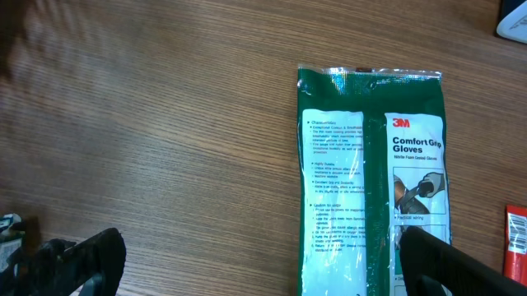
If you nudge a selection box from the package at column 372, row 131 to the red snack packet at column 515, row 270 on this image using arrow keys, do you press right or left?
right

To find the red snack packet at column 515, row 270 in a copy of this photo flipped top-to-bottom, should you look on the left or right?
right

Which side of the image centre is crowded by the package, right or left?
right

